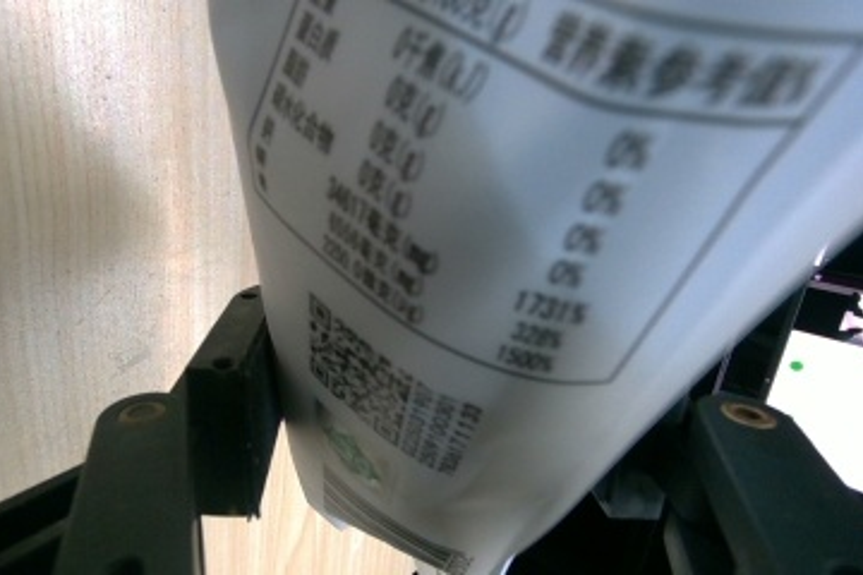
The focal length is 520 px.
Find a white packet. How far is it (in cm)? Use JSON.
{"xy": [557, 178], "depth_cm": 4.4}
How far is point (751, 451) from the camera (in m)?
0.063
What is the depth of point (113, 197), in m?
0.152
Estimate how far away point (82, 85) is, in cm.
13.8
